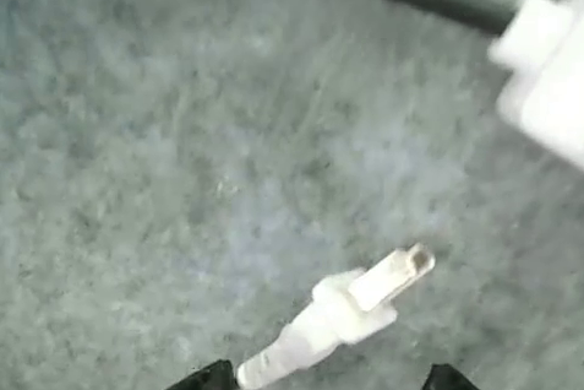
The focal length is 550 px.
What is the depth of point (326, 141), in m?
0.11
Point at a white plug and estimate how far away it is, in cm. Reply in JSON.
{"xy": [349, 308], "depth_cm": 12.4}
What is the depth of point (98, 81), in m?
0.11
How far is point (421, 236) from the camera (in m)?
0.12
